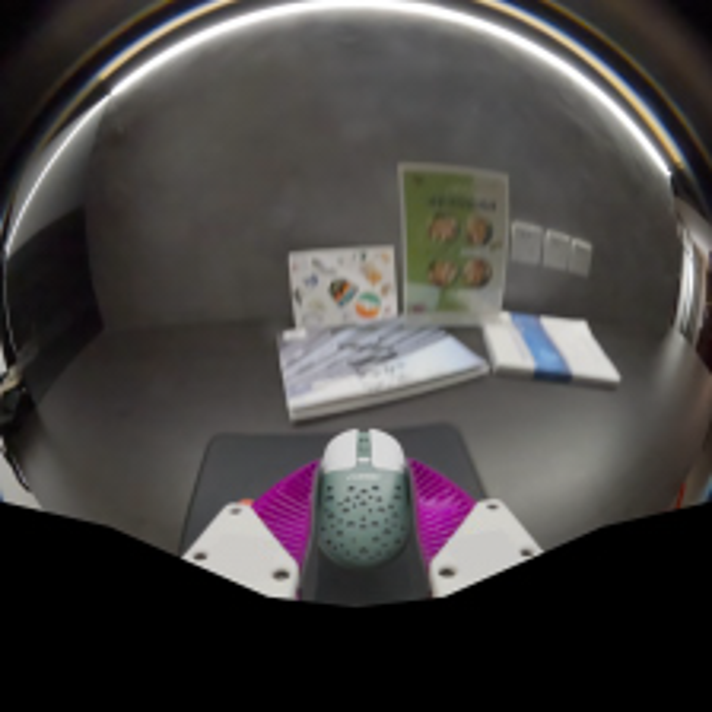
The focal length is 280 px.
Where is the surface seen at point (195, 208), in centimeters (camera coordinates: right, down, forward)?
(-35.5, -32.4, 47.1)

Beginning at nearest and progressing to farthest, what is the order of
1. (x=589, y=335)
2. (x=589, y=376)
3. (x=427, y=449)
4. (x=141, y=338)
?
(x=427, y=449), (x=589, y=376), (x=589, y=335), (x=141, y=338)

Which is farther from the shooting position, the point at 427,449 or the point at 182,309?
the point at 182,309

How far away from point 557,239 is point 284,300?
0.681 m

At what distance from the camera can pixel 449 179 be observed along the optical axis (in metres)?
0.398

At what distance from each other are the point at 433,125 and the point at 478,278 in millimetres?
337

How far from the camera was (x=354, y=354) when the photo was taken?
17.55 inches

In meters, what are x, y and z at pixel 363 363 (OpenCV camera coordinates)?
(0.011, 0.013, 0.421)

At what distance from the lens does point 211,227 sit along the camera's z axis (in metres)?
0.499

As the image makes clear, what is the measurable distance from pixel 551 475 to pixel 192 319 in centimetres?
76.9

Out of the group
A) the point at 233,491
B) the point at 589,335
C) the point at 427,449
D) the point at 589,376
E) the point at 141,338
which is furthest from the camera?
the point at 141,338

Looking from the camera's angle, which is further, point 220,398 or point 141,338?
point 141,338

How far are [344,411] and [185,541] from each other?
251 millimetres

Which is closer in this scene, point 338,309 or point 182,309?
point 338,309

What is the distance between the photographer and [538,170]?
419 millimetres

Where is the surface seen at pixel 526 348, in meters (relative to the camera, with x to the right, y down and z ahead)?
(0.306, -0.013, 0.436)

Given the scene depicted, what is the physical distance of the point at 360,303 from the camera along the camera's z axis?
1.817ft

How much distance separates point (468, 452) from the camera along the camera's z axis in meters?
0.280

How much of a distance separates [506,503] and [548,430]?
0.141m

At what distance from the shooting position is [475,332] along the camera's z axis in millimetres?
534

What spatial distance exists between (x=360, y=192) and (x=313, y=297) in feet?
0.764

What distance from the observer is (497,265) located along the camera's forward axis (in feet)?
1.567

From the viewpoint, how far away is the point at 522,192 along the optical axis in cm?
45.6
